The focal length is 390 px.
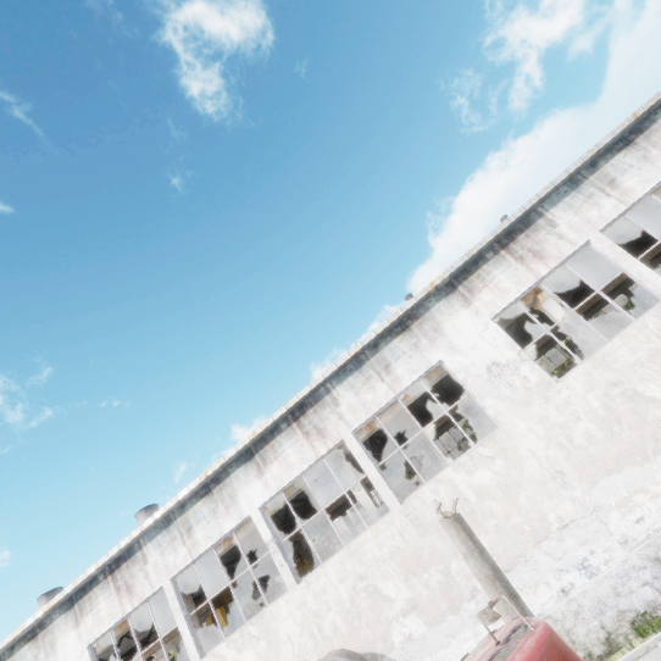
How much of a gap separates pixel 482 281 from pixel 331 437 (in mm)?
7087

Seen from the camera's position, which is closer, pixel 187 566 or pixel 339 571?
pixel 339 571

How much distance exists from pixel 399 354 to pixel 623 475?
6.76 meters

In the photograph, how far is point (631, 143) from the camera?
1208 centimetres

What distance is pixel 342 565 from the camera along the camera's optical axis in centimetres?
1154

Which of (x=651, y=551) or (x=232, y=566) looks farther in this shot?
(x=232, y=566)

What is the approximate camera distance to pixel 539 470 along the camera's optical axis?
34.2ft

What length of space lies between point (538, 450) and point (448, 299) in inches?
205

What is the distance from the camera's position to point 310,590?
459 inches

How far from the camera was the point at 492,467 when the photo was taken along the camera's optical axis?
10846 millimetres

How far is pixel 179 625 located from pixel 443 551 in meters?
9.15

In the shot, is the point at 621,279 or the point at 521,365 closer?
the point at 521,365

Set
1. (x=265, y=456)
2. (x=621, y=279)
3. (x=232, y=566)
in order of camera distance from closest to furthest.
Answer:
(x=265, y=456), (x=621, y=279), (x=232, y=566)

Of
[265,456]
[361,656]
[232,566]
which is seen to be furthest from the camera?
[232,566]

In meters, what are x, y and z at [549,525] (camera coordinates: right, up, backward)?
(5.77, -5.14, -9.97)

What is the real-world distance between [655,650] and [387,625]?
6159mm

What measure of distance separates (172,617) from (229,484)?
27.8 meters

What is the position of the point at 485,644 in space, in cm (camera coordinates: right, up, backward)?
(236, -476, -571)

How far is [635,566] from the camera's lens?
910 cm

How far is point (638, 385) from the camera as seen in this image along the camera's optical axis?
10.2 meters

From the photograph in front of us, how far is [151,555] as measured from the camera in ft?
45.8

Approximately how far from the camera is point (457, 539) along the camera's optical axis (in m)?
6.50

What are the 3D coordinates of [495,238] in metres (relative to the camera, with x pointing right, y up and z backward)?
(5.35, 2.95, -12.52)
